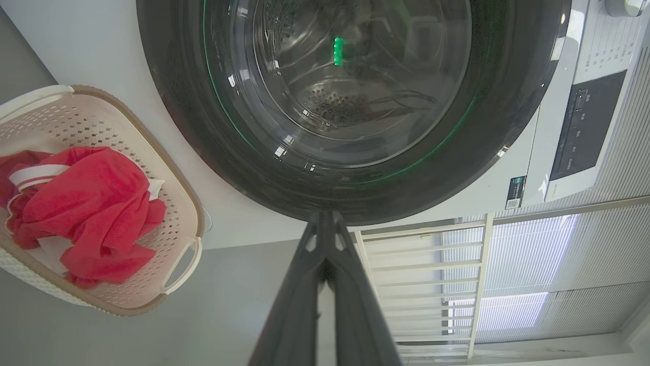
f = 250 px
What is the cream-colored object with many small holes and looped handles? It is a laundry basket.
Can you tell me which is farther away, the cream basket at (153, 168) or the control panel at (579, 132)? the cream basket
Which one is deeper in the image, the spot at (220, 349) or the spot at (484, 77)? the spot at (220, 349)
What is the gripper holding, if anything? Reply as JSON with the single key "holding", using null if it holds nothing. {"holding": null}
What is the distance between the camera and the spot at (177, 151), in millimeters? 435 mm
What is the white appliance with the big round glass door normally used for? It is normally used for washing clothes.
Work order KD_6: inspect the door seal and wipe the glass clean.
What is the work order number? The work order number is KD_6.
